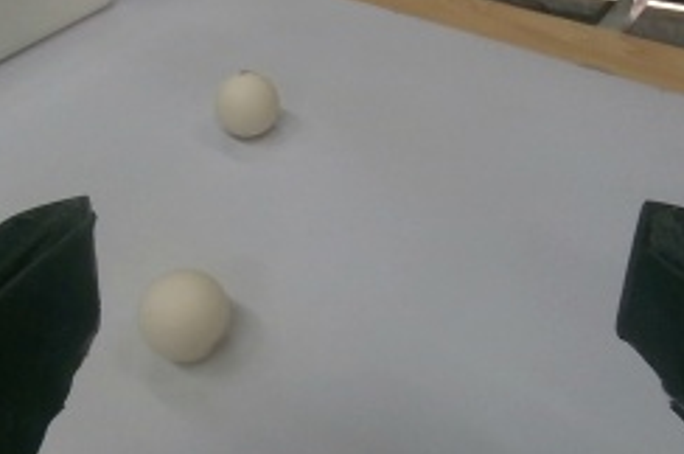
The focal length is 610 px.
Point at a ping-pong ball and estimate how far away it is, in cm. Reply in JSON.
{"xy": [183, 304], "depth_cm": 25.1}
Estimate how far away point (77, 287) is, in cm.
8.4
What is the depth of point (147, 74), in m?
0.448
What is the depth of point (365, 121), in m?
0.393
